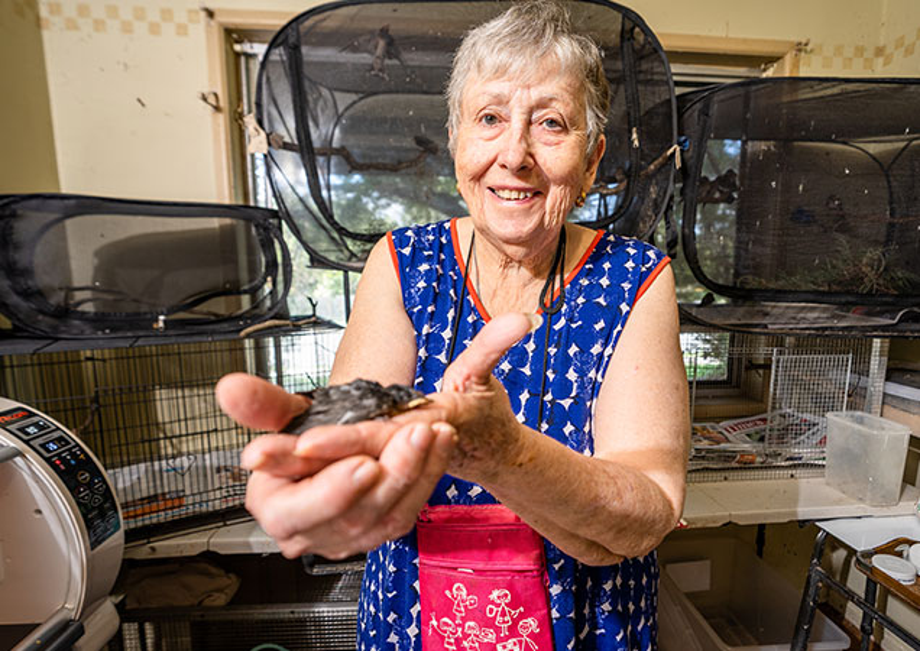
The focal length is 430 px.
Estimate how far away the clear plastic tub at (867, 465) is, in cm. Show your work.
Edges: (868, 413), (868, 505)
Actual span ~ 26.9 cm
Apparent span = 505 - 413 = 92 px
Distance = focal length * actual span / apparent span = 430 * 26.9 / 92 = 125.7 cm
